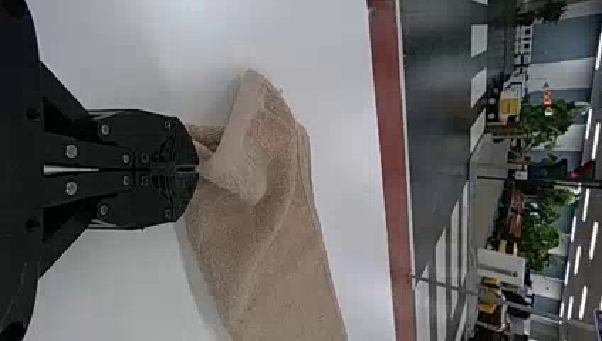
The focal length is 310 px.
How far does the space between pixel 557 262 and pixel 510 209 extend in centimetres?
351.6

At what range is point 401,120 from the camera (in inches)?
114.63

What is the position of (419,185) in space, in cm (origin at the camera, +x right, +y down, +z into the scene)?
(136.8, 18.8, 355.0)

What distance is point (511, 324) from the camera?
8.006 metres

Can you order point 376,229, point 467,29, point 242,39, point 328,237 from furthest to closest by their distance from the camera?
point 467,29
point 376,229
point 328,237
point 242,39

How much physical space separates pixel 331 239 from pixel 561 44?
15.585 meters

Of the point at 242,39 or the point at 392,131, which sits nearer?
the point at 242,39

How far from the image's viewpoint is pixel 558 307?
445.44 inches

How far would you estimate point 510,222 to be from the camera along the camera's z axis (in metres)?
9.279

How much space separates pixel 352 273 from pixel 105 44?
454 mm

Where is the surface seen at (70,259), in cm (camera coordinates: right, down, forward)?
(-16.3, 6.4, 21.4)

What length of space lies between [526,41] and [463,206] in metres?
10.032

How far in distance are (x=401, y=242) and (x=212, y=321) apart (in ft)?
10.203

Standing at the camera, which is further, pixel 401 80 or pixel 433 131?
pixel 433 131

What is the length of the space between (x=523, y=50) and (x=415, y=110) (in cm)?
1223.7

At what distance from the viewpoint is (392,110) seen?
2.720 metres

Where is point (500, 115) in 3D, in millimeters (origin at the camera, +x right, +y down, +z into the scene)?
(4867, -1304, 7448)

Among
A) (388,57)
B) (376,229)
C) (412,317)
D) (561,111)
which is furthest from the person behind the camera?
(561,111)

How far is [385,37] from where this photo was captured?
8.203 feet

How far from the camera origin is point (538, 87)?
475.68 inches

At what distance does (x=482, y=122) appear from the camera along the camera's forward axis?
7219mm

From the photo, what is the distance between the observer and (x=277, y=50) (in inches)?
13.50

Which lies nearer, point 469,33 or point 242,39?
point 242,39
